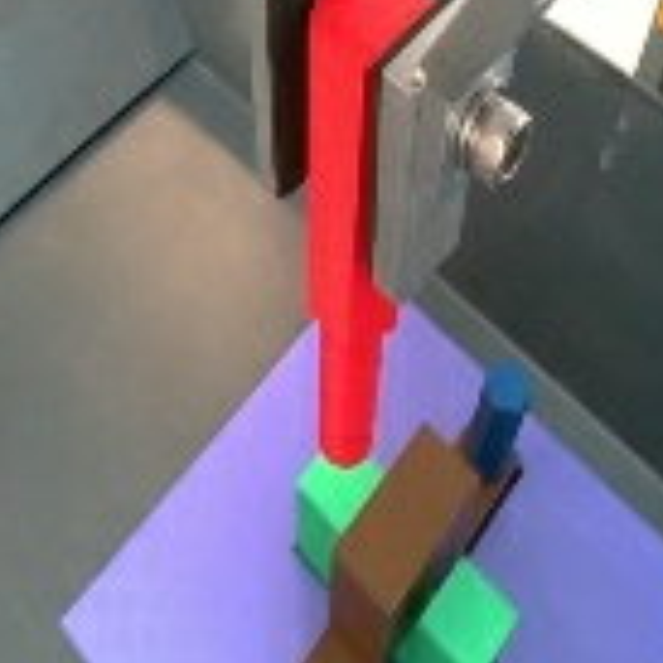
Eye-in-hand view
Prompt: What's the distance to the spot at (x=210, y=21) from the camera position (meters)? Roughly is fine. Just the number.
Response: 0.58

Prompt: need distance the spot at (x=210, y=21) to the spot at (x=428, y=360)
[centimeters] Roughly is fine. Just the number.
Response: 28

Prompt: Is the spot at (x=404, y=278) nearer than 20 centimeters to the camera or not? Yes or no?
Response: Yes.

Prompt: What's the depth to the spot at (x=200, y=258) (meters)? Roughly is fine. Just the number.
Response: 0.52

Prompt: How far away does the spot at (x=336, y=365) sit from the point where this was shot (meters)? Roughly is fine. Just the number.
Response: 0.17

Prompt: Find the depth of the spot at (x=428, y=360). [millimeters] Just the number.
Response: 423

